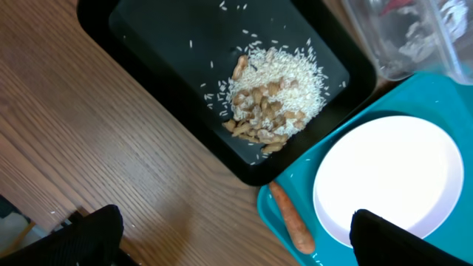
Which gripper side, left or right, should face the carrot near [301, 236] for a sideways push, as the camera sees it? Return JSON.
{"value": "right"}
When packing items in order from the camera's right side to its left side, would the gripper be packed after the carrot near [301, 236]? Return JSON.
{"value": "yes"}
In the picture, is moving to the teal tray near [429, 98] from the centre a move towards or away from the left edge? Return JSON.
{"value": "away from"}
